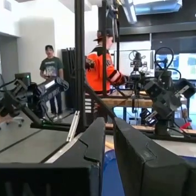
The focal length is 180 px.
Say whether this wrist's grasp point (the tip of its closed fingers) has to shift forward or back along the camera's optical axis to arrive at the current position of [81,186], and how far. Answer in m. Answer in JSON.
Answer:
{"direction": "back", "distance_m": 0.074}

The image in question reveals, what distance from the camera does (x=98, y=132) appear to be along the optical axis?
83 mm

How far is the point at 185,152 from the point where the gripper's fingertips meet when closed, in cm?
60.1

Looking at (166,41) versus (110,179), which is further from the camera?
(166,41)

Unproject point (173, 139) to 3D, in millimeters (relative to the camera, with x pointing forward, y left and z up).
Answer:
(707, -302, -165)

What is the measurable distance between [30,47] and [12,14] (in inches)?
34.00

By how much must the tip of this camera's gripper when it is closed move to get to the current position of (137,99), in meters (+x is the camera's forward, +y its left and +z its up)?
(1.614, -0.372, 0.000)

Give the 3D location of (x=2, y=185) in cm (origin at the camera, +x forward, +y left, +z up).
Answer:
(3.5, 1.9, -1.8)

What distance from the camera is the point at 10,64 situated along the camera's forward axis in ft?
13.308

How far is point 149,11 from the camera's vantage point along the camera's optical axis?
13.250 feet

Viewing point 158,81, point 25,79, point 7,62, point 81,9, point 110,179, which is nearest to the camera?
point 110,179

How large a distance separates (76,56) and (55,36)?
137.14 inches

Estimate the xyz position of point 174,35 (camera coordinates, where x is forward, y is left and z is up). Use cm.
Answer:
(412.7, -178.1, 146.4)

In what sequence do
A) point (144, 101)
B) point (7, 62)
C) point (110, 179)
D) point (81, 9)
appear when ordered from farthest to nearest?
1. point (7, 62)
2. point (144, 101)
3. point (81, 9)
4. point (110, 179)

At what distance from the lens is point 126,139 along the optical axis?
7.7 cm

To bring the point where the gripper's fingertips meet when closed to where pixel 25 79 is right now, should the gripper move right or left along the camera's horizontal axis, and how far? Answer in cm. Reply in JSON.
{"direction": "left", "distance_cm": 41.5}

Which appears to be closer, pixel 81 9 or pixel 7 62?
pixel 81 9

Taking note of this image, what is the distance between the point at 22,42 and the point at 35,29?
1.454 feet

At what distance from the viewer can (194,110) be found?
409.9cm

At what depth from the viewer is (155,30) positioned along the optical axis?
420.8cm

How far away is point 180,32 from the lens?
13.421 ft

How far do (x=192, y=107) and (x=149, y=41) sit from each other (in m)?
1.866

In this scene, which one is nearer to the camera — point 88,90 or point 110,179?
point 110,179

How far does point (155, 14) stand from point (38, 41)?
2813mm

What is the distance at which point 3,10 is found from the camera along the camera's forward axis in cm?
384.8

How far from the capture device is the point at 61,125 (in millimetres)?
882

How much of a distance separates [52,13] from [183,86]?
13.328 ft
